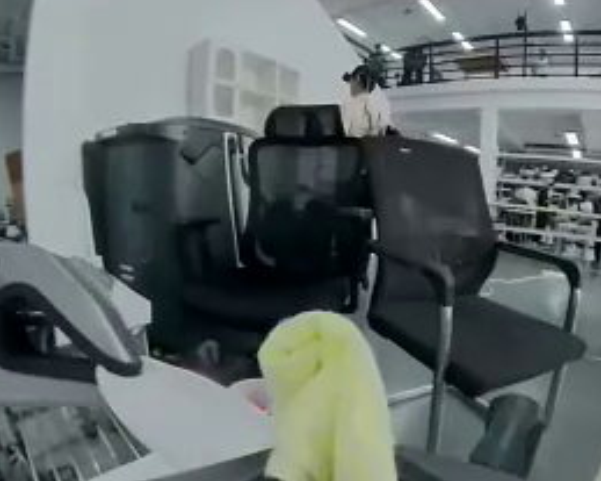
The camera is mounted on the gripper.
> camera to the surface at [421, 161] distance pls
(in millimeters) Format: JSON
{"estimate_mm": 1085}
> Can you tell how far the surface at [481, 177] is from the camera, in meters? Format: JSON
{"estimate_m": 1.148}
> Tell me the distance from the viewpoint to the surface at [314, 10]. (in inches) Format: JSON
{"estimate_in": 130.3}
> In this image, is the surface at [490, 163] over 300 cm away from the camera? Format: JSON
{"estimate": true}
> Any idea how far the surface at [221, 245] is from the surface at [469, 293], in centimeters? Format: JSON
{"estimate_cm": 96.2}
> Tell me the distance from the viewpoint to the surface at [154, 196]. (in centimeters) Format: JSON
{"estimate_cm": 132.5}
